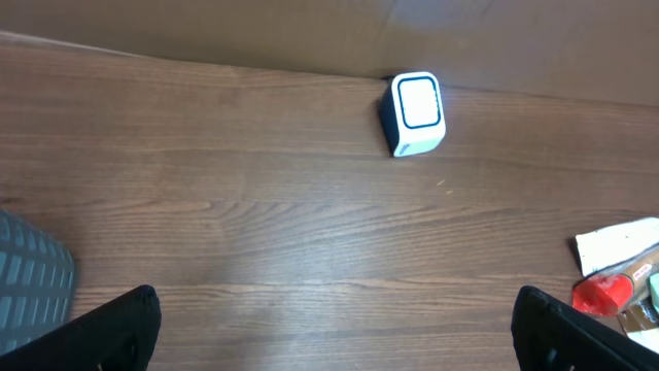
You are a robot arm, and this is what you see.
What's the lateral misalignment of the grey ribbed bin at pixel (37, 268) relative to the jaws? Answer in m. Answer in JSON. Positive means left.
Answer: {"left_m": 0.304}
How far forward along the gripper's pointing direction does the grey ribbed bin sit relative to the gripper's fingertips? Answer in m. Answer in JSON.
Answer: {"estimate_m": 0.198}
